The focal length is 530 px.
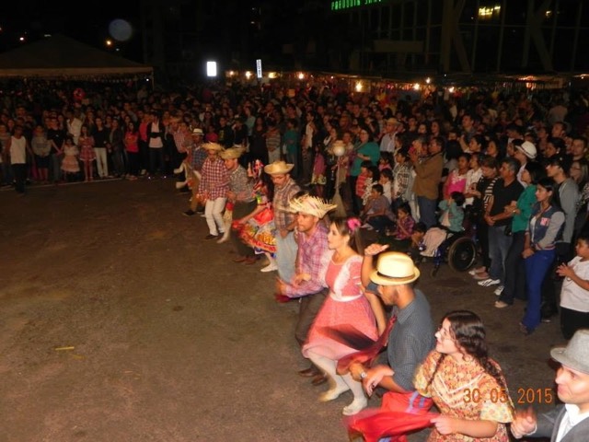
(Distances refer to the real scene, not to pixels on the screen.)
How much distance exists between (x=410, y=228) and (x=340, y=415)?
3.96 metres

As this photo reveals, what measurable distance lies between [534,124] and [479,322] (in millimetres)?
9063

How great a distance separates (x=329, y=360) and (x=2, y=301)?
4.67 metres

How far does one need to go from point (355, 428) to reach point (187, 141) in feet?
31.7

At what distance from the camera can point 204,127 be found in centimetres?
1403

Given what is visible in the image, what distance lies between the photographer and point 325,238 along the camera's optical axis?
490cm

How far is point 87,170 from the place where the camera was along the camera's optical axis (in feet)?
44.8

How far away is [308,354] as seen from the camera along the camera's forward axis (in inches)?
176

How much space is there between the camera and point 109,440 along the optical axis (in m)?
4.29

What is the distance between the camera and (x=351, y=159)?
10242mm

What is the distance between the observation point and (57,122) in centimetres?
1324

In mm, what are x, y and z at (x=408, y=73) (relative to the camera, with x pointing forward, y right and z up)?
(26578, 5669, 7367)

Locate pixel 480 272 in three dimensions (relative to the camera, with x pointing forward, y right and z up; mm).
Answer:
(7340, 2567, -704)

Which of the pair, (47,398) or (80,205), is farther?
(80,205)

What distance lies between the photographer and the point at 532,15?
1112 inches

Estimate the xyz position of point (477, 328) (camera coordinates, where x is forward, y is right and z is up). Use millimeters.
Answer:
(2783, 954, -560)

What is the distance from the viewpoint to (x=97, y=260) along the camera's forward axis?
27.0 feet

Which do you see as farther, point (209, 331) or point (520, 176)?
point (520, 176)

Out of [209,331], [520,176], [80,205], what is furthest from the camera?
[80,205]

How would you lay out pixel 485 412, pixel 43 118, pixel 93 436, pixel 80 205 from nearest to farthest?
pixel 485 412, pixel 93 436, pixel 80 205, pixel 43 118

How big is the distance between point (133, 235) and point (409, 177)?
4870 mm

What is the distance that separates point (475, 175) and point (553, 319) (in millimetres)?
2402

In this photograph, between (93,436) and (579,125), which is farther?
(579,125)
